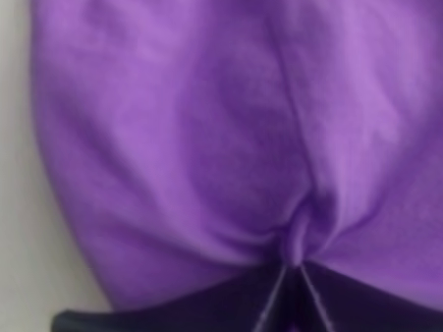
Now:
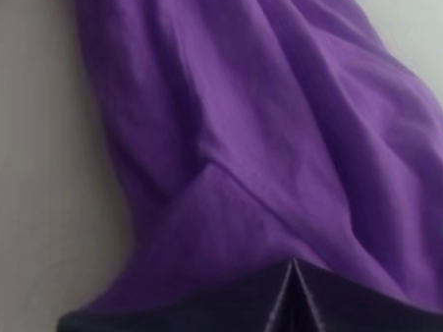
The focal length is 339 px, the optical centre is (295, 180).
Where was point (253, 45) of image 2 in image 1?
out of view
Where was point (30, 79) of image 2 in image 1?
out of view
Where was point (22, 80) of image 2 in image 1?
out of view
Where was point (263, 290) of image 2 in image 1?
on the gripper
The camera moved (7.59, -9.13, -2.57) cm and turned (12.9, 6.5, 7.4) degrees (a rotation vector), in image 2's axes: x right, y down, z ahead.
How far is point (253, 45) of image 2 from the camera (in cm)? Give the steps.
Same point in image 1: out of view, so can't triangulate
Estimated depth ≈ 12.8 cm
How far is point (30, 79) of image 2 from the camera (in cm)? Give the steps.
Same point in image 1: out of view, so can't triangulate
Estimated depth ≈ 16.6 cm
